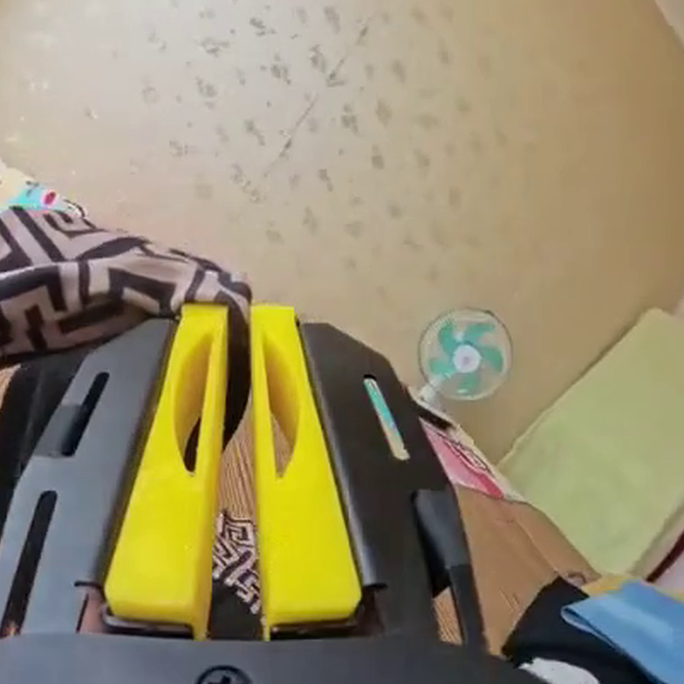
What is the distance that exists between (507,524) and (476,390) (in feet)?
2.057

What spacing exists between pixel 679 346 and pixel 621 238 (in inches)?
25.66

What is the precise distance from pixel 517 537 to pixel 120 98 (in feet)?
5.997

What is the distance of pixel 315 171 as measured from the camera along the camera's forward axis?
5.467 feet

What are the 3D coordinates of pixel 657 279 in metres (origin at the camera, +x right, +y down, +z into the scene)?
(1.856, -0.331, 2.539)

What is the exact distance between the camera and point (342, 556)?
7.1cm

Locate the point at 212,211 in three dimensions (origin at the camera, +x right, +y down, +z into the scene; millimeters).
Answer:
(-441, -455, 1601)

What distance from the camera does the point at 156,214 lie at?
1.542 m

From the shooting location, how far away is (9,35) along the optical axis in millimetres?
1157

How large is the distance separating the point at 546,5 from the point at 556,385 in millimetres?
1849

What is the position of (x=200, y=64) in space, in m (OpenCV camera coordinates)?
(-0.441, -0.930, 1.404)

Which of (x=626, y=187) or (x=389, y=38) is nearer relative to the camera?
(x=389, y=38)

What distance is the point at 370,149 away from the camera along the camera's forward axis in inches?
66.98

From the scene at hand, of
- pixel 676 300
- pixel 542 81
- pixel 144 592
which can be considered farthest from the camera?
pixel 676 300

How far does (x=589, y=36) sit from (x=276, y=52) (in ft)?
4.791

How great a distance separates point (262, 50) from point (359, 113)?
1.356 feet

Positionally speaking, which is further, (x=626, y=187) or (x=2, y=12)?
(x=626, y=187)

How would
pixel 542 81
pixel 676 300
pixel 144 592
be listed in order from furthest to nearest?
1. pixel 676 300
2. pixel 542 81
3. pixel 144 592

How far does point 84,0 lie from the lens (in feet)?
3.949

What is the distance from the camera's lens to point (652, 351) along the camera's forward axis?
7.844 ft

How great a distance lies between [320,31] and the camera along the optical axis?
147.8 centimetres

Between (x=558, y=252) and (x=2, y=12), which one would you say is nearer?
(x=2, y=12)

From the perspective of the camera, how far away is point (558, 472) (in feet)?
7.907
